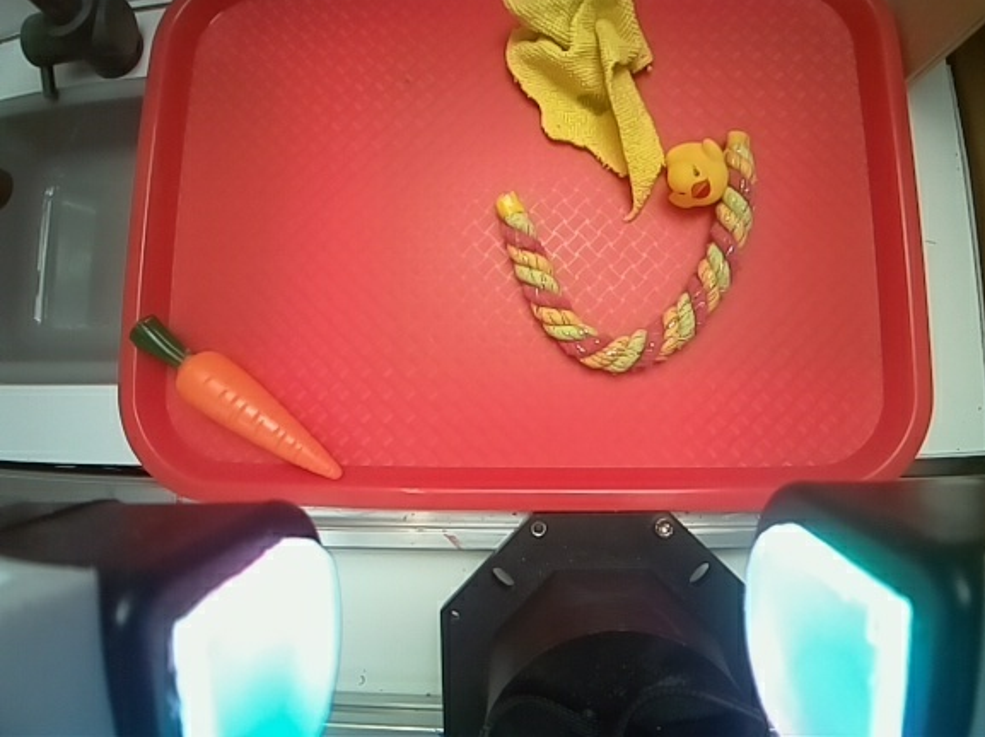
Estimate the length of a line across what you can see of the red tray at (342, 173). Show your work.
Physical size ~ 42.1 cm
Edges: (132, 225), (917, 225)
Apparent size = 917 - 132 = 785 px
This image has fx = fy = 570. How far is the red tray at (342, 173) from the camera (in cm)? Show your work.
Distance = focal length * physical size / apparent size = 570 * 42.1 / 785 = 30.6 cm
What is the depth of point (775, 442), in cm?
28.6
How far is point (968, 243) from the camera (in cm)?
30.0
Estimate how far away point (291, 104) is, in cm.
31.4
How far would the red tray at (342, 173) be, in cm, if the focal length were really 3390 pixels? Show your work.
Distance = focal length * physical size / apparent size = 3390 * 42.1 / 785 = 181.8 cm
